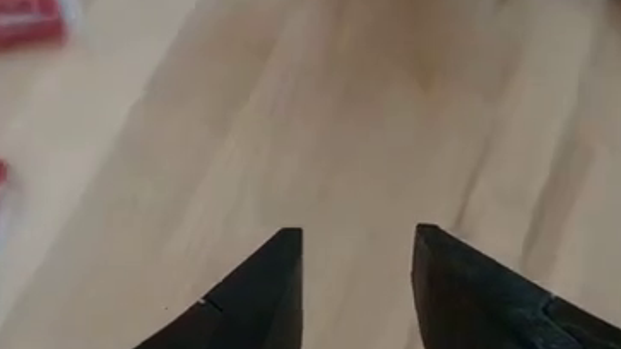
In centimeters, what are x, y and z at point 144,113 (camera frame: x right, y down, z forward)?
(-8.5, -3.1, 28.1)

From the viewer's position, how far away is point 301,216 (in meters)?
0.295

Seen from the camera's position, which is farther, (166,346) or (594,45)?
(594,45)

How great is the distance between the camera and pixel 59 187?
264mm

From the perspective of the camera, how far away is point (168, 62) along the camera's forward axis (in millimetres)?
288

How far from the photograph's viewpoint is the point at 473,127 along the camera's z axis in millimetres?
334

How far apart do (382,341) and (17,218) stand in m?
0.191

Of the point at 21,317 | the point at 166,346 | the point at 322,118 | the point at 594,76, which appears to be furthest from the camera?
the point at 594,76

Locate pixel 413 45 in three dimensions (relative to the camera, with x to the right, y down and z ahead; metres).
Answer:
(0.062, -0.078, 0.331)

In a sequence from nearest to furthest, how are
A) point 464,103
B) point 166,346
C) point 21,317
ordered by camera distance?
point 166,346 → point 21,317 → point 464,103

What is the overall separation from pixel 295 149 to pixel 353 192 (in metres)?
0.040

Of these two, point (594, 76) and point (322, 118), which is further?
point (594, 76)

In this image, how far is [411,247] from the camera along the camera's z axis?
1.017ft

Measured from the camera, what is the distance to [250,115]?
29.6cm

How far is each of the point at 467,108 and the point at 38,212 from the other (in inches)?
9.54

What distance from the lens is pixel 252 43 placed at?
303mm

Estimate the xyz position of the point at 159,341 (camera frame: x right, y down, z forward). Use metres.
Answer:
(-0.017, 0.019, 0.063)

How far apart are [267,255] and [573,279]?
30.1 cm

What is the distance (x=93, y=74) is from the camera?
10.89 inches

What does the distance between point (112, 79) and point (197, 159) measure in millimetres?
59

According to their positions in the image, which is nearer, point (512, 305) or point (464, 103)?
point (512, 305)

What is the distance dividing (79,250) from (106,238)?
0.013 m

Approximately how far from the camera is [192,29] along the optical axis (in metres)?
0.294
